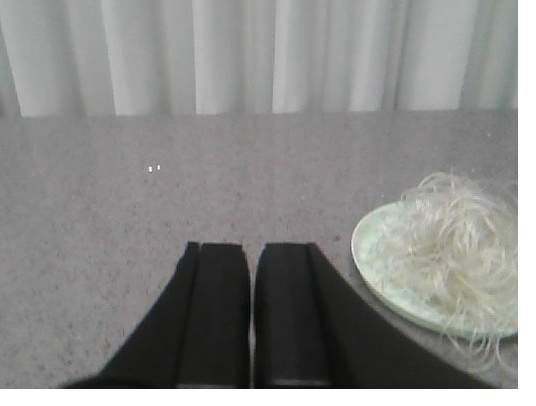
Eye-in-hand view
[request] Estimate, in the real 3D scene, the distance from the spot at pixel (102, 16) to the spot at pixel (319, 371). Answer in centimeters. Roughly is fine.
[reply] 74 cm
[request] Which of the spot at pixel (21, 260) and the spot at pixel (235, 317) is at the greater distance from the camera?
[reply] the spot at pixel (21, 260)
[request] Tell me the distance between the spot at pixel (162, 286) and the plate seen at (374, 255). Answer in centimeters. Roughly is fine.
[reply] 20 cm
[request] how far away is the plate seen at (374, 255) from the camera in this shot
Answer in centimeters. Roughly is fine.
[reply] 49 cm
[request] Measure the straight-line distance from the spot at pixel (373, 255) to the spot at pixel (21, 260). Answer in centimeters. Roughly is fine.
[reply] 35 cm
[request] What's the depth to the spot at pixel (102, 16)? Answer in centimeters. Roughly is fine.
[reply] 72 cm
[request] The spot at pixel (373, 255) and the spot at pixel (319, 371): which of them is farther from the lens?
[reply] the spot at pixel (373, 255)
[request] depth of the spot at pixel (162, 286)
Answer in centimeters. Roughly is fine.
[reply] 47 cm
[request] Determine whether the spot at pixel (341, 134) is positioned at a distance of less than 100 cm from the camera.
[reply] yes
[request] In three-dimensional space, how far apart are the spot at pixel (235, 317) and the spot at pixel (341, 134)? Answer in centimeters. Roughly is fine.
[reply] 67 cm
